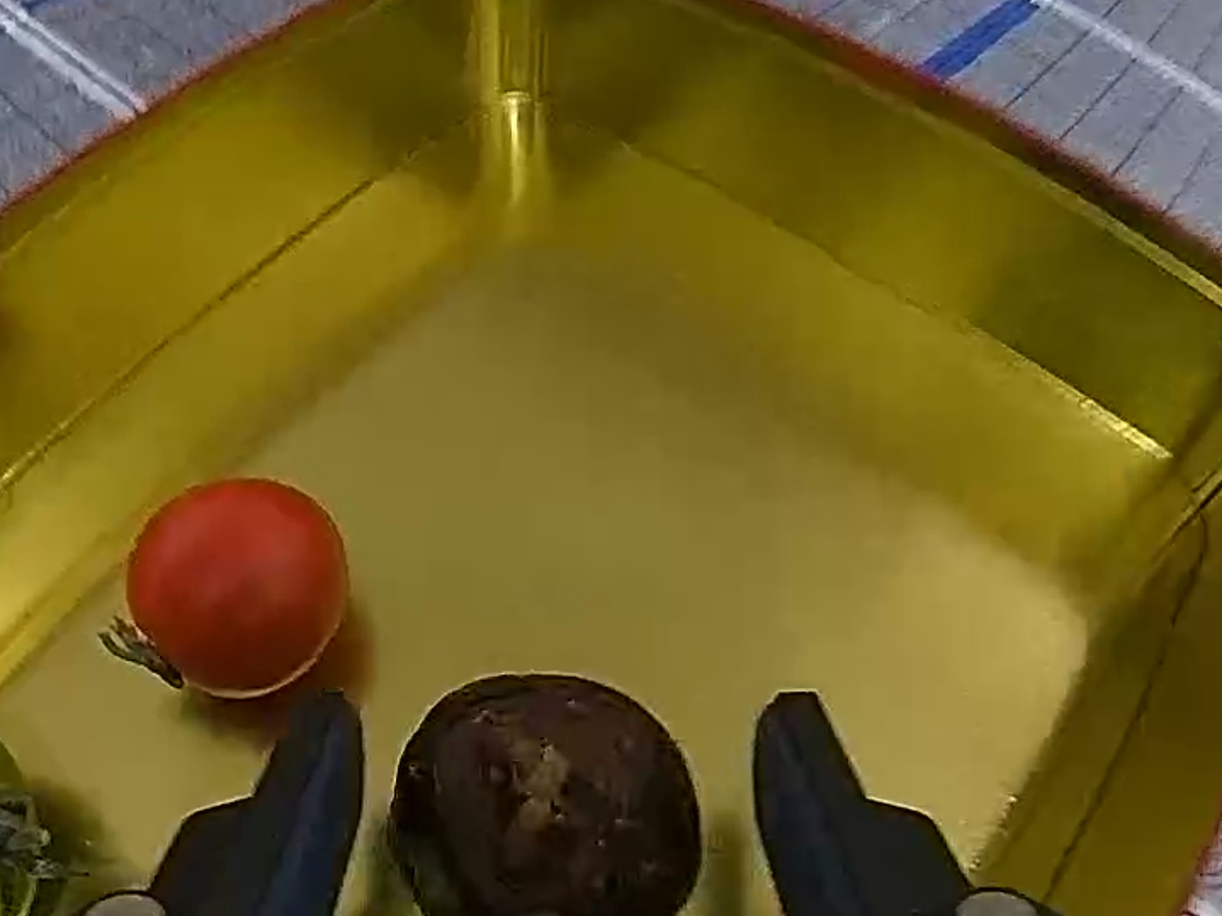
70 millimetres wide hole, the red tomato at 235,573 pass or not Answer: Yes.
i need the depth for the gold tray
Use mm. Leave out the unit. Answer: 185
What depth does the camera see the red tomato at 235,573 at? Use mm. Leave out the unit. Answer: 132
